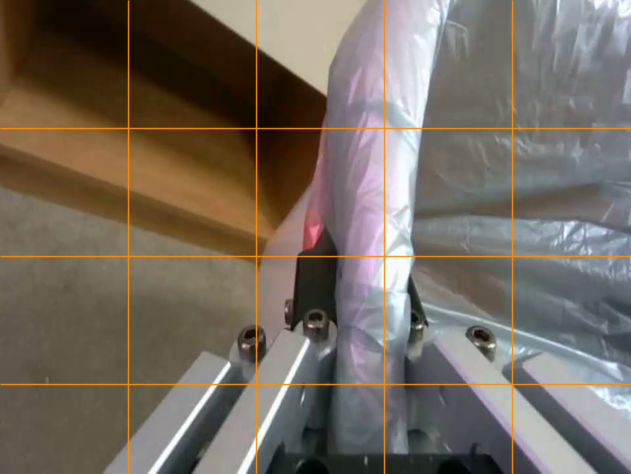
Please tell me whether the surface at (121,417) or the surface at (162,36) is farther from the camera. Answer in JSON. {"value": "surface at (162,36)"}
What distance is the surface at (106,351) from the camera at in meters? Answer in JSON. {"value_m": 0.375}
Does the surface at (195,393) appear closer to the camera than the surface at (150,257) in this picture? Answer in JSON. {"value": true}
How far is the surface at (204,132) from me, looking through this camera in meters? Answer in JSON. {"value_m": 0.548}
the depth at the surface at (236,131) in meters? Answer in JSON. {"value_m": 0.604}
